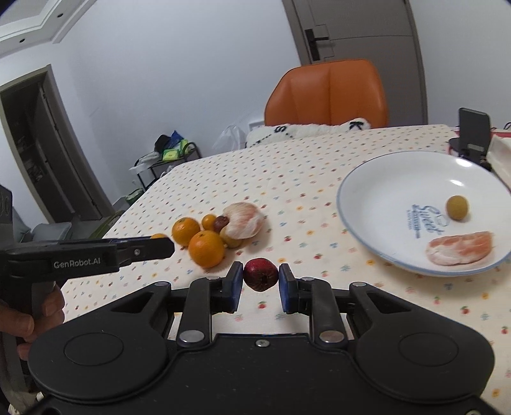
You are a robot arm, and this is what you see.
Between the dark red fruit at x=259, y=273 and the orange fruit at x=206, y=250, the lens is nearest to the dark red fruit.
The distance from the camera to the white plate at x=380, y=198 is 25.6 cm.
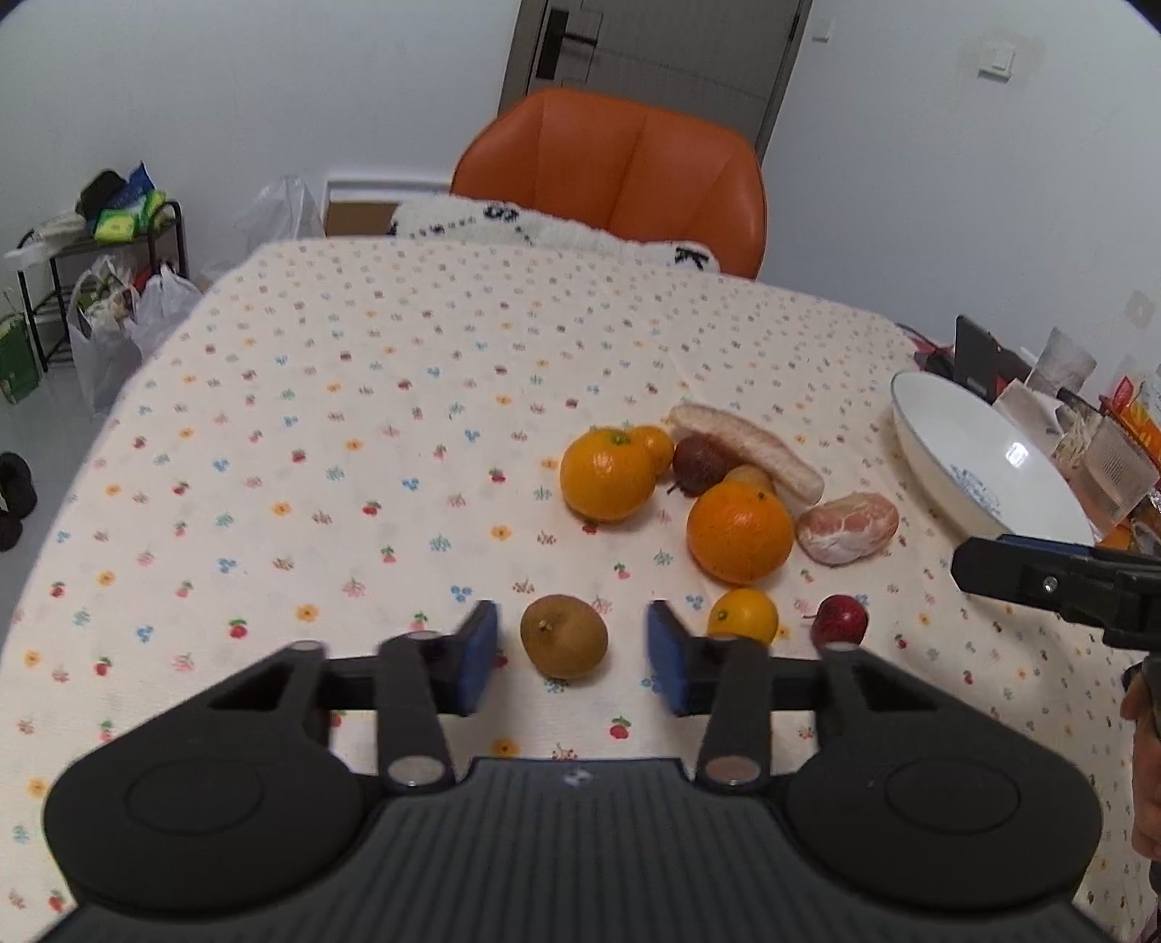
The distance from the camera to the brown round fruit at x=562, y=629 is 15.6 cm.
